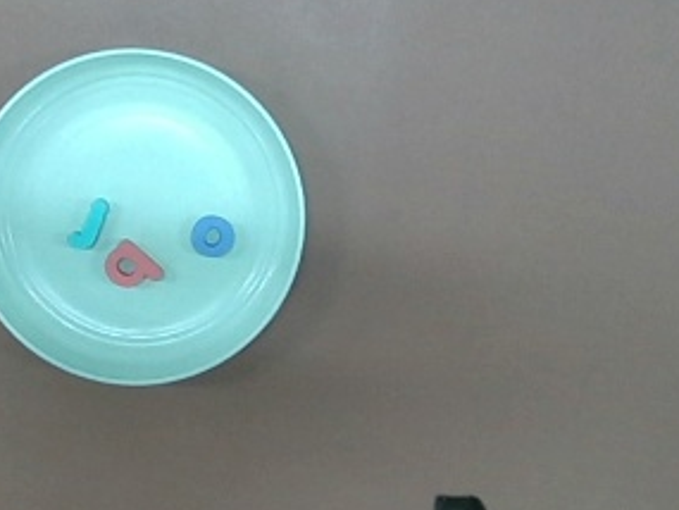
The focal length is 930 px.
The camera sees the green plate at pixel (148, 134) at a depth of 55.7 centimetres.
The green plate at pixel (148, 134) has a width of 19.9 centimetres.
